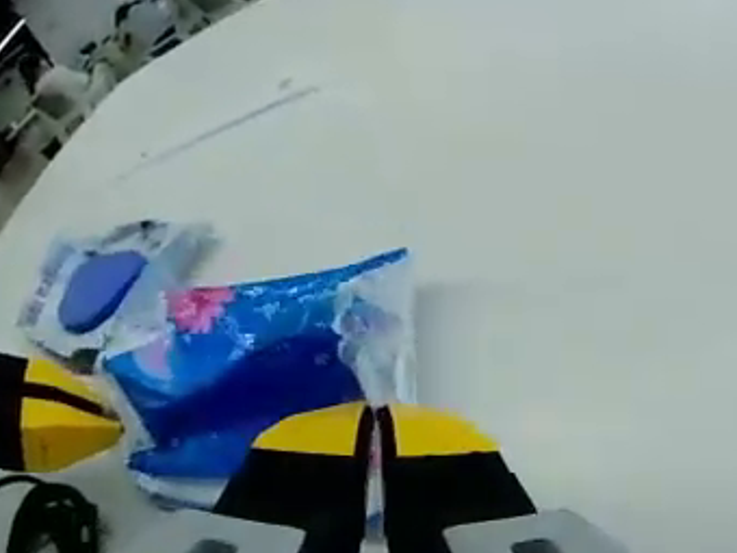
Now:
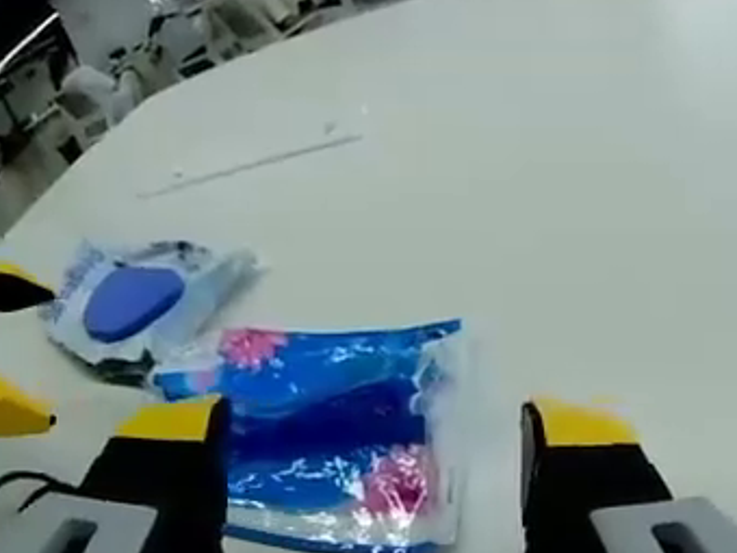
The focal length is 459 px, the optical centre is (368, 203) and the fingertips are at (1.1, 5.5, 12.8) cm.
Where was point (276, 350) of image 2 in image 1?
[225, 308]
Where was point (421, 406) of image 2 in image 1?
[348, 354]
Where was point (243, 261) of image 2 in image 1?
[200, 232]
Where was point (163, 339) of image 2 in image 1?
[124, 320]
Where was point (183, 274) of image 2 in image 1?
[145, 253]
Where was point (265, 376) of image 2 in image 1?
[215, 337]
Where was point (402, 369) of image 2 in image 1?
[319, 317]
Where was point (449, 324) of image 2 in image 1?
[392, 254]
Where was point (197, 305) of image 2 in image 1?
[158, 281]
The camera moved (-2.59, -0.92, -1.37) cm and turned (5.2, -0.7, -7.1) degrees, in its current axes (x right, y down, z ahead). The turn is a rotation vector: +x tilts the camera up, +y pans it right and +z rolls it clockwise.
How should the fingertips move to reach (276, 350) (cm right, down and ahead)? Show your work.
In image 1: (225, 308)
Lens distortion: small
Without the rotation = (225, 308) rotated by (-5.2, 0.7, 7.1) degrees = (213, 334)
Parallax in x = 213 - 276 = -63 px
Pixels from centre = 213 - 368 = -155 px
Depth = (focal length * move right - pixels from centre * move ahead) / parallax = (459 * (-2.59) - (-155) * (-1.37)) / (-63) = (-1188.81 - 212.35) / (-63) = -1401.16 / (-63) = 22.2 cm
Right of the camera: about -4.7 cm
Down from the camera: about 7.5 cm
From the fingertips = (right, down, depth) - fingertips = (-4.7, 7.5, 22.2) - (1.1, 5.5, 12.8) = (-5.8, 2.0, 9.4) cm
Between the fingers? no
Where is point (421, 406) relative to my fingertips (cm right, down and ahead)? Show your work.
In image 1: (348, 354)
Lens distortion: too large to triangulate
Depth: about 14.4 cm
Right of the camera: about 1.8 cm
Down from the camera: about 6.9 cm
From the fingertips = (right, down, depth) - fingertips = (1.8, 6.9, 14.4) - (1.1, 5.5, 12.8) = (0.7, 1.4, 1.6) cm
Between the fingers? no
